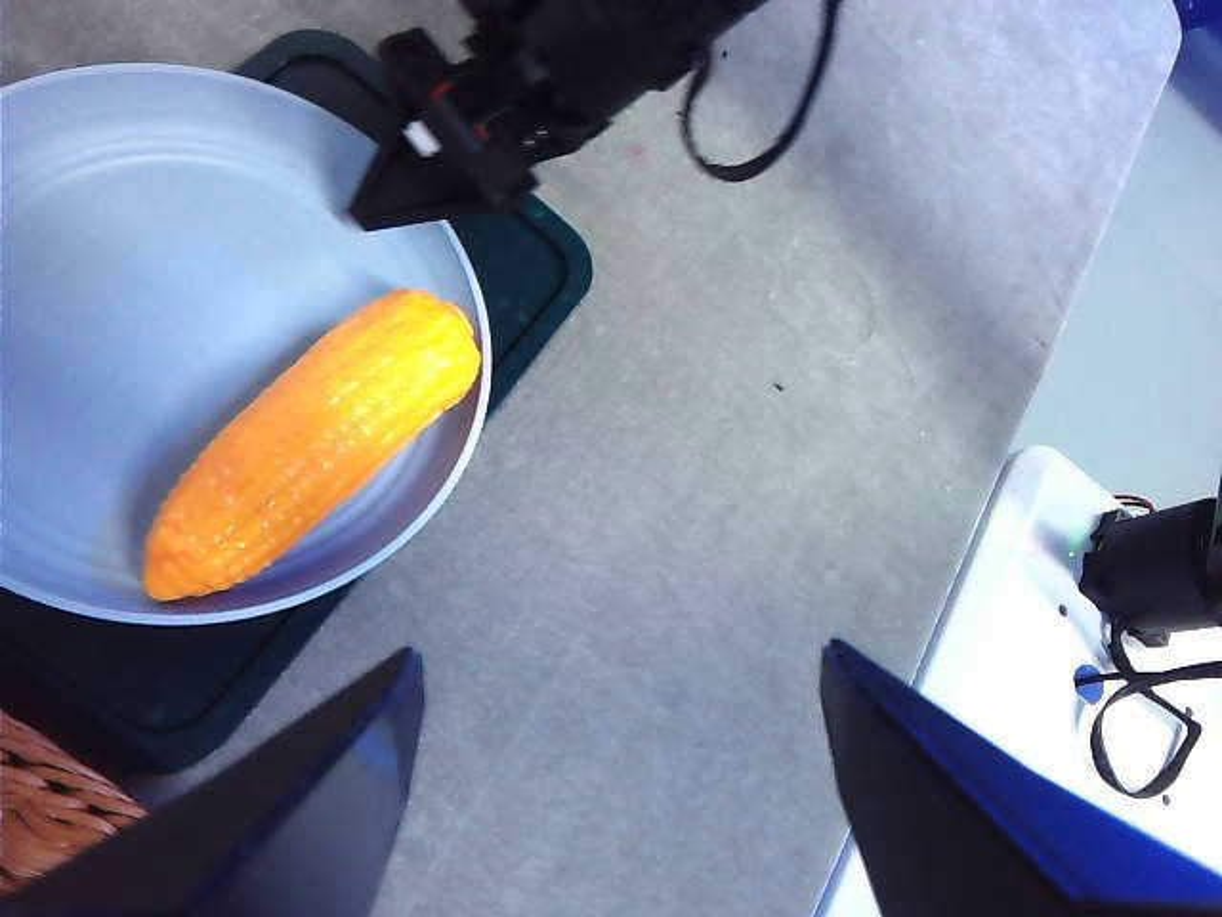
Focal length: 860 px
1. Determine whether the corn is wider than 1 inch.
yes
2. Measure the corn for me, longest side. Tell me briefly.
The physical length of the corn comes to roughly 5.5 inches.
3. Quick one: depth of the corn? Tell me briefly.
The range from the camera to the corn is 12.1 inches.
